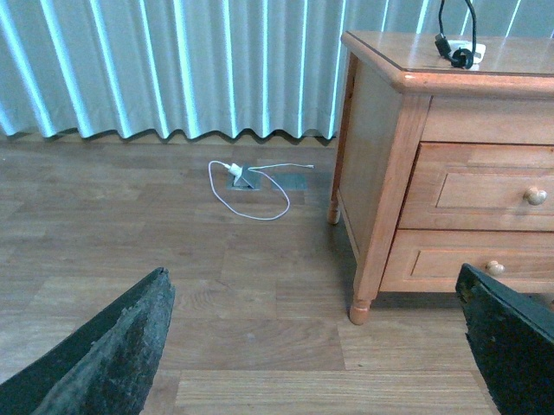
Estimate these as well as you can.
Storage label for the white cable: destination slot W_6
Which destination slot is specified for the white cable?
The white cable is to be placed in slot W_6.
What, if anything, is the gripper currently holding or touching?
Nothing
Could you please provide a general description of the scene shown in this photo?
The photo shows a room with a wood-look floor and a pale blue pleated curtain along the back. A wooden piece of furniture with drawers stands on the right, with a black cable and a white object on top. A white cable lies on the floor, and two dark gripper fingers are visible at the lower edges.
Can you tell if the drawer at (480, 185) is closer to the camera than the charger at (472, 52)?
no
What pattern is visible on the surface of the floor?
Wood grain planks
